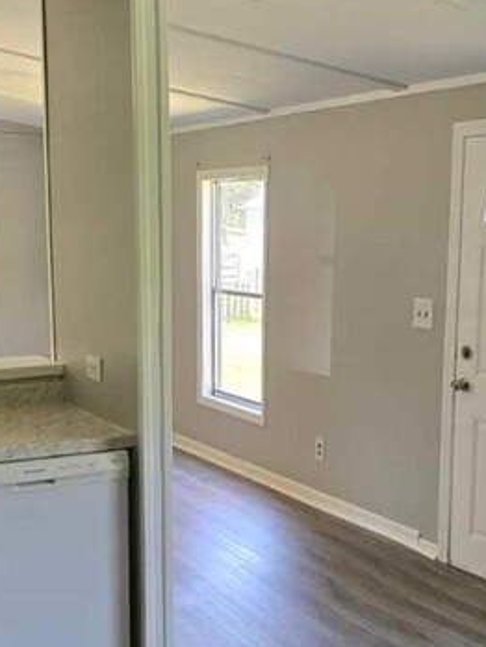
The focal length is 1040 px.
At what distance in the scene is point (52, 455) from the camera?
10.6ft

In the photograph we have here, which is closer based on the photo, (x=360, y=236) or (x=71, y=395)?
(x=71, y=395)

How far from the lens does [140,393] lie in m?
3.33

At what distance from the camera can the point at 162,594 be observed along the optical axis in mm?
3389

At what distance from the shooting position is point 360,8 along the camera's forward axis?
152 inches

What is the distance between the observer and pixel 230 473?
6.74m

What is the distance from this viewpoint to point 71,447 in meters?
3.25

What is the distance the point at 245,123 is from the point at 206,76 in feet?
3.65

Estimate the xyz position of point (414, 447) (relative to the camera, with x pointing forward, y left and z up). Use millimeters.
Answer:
(5212, -860, -629)

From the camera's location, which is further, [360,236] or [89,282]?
[360,236]

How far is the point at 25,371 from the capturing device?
3.87 metres

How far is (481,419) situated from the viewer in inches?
188

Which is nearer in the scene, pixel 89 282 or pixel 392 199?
pixel 89 282

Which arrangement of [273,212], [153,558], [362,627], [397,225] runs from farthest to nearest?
[273,212], [397,225], [362,627], [153,558]

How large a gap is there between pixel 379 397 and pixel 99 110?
256cm

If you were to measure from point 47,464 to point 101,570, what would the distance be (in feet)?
1.35

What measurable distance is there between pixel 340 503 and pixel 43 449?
2888 mm

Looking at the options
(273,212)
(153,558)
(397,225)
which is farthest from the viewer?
(273,212)

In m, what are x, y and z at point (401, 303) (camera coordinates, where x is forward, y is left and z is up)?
(5.28, -0.79, 0.09)

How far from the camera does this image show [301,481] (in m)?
6.12

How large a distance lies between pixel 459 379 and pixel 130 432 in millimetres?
2059

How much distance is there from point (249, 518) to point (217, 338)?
174 cm

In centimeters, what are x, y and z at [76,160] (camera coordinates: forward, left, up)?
(367, 58, 56)
